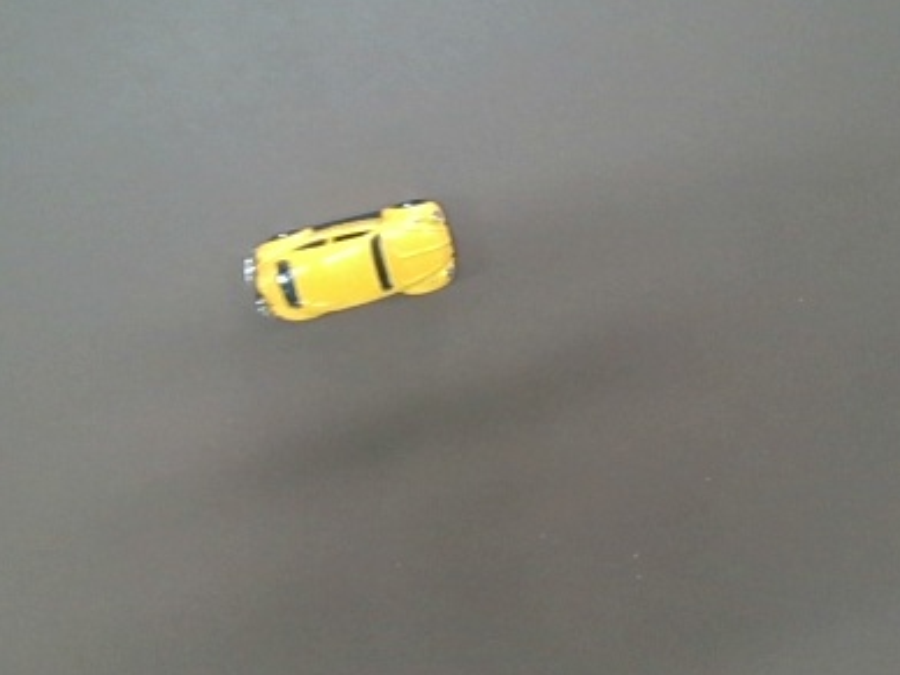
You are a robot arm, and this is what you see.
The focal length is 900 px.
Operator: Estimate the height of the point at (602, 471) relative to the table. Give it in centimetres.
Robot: 0.0
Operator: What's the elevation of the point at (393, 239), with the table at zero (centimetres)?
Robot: 2.7
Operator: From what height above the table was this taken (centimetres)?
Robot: 49.4
